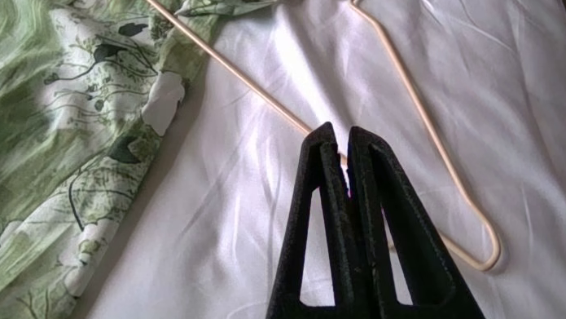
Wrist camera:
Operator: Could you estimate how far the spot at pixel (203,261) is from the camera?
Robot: 297 mm
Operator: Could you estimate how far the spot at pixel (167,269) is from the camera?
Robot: 293 mm
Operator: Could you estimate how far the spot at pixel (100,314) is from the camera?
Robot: 281 mm
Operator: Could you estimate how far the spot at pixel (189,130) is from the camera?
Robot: 348 mm
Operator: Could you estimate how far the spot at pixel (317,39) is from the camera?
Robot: 386 mm
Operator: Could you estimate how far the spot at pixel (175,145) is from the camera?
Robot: 340 mm
